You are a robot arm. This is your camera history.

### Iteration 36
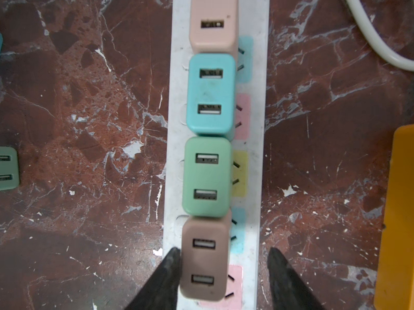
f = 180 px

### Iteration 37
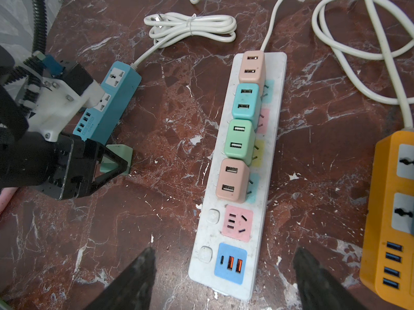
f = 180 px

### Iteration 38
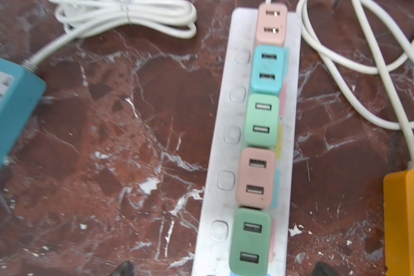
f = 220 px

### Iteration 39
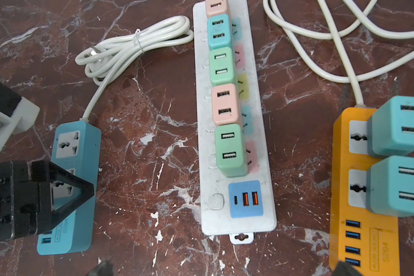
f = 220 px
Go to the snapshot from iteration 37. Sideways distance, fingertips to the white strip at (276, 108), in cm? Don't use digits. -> seven centimetres to the right
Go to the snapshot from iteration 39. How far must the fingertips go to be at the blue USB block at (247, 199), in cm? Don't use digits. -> fourteen centimetres
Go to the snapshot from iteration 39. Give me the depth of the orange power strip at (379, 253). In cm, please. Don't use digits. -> twenty centimetres
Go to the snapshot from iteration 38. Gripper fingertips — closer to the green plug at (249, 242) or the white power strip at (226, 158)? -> the green plug
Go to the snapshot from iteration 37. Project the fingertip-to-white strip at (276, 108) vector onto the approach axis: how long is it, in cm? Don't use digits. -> seventeen centimetres
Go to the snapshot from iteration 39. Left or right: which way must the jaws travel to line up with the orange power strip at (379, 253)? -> right
